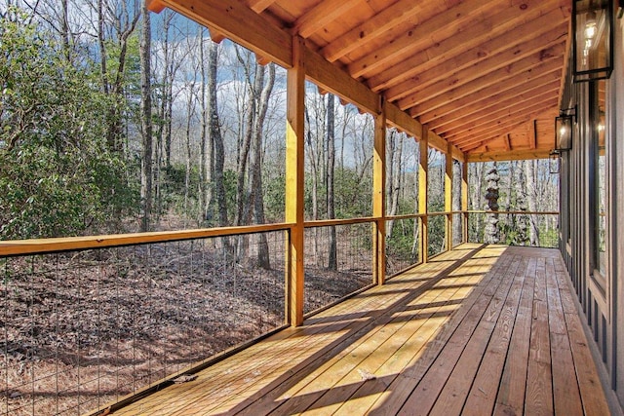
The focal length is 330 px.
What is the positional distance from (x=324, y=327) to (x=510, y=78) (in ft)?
14.7

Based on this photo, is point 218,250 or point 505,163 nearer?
point 218,250

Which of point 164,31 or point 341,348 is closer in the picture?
point 341,348

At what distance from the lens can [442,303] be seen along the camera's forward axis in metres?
3.58

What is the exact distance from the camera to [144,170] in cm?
718

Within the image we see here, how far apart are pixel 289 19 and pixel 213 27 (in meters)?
0.85

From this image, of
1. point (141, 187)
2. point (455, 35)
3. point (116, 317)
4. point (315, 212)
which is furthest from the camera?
point (315, 212)

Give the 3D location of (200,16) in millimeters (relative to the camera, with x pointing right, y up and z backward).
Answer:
(-716, 1232, -2104)

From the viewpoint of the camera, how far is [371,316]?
3.20 meters

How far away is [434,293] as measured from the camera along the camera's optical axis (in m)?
3.98

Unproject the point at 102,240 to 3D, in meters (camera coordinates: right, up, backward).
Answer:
(-1.03, -0.16, -1.61)

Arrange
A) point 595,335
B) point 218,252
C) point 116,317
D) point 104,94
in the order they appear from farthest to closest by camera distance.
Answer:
point 218,252, point 104,94, point 116,317, point 595,335

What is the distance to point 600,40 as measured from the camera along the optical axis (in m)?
1.85

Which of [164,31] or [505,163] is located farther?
[505,163]

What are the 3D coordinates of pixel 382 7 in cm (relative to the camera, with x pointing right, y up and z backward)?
(62, 177, -290)

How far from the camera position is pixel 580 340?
2.62 m

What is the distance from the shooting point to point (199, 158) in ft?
46.1

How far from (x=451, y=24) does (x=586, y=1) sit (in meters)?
1.39

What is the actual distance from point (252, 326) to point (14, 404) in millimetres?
2963

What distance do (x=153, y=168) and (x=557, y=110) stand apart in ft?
34.1

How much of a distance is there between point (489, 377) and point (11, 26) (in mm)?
5651

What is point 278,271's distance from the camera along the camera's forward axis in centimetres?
820

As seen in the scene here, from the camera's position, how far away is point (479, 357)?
231 centimetres
